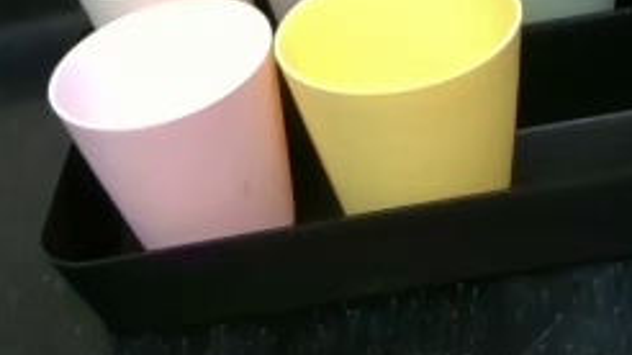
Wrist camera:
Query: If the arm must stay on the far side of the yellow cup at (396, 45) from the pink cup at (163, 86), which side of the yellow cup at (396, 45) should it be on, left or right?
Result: Right.
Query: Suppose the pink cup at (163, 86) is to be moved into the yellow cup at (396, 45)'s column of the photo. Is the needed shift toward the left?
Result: No.
